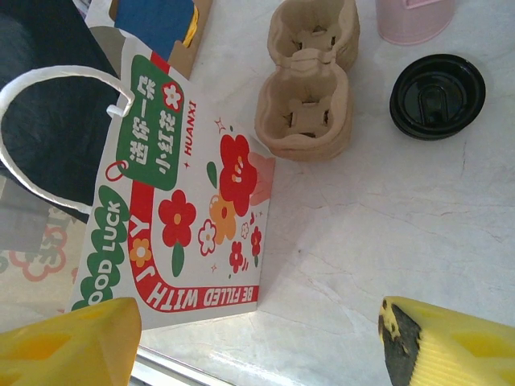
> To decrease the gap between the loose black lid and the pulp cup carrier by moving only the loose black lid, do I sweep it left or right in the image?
left
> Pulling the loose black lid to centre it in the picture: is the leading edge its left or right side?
left
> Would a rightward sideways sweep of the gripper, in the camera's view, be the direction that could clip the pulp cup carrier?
yes
